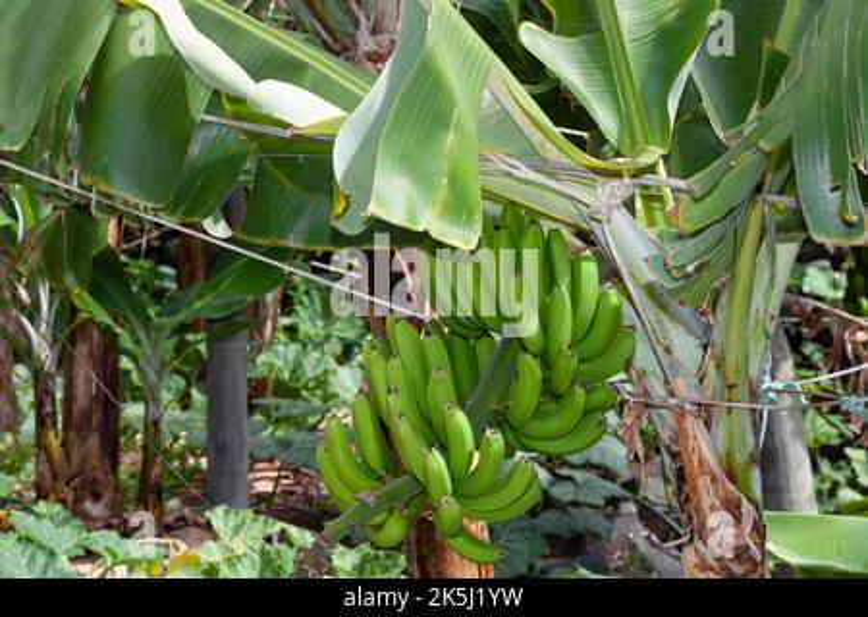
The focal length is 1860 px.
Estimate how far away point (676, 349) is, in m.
3.73
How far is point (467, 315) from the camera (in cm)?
388.3
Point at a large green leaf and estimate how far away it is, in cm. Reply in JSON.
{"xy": [139, 116], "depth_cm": 397.5}
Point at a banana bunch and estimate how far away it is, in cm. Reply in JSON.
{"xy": [452, 375], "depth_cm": 402.1}
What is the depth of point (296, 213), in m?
4.59
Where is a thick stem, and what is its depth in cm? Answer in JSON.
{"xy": [739, 365], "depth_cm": 371.0}
